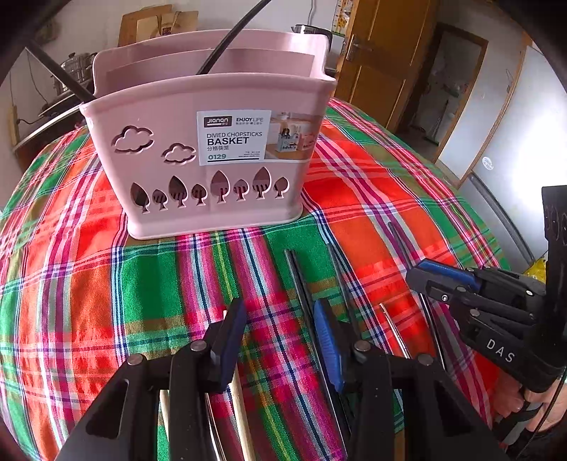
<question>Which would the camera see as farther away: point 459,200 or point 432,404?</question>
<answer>point 459,200</answer>
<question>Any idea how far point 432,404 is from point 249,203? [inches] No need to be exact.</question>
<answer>6</answer>
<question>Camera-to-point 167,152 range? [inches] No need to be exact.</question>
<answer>4</answer>
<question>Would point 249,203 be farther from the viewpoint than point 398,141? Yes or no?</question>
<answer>No</answer>
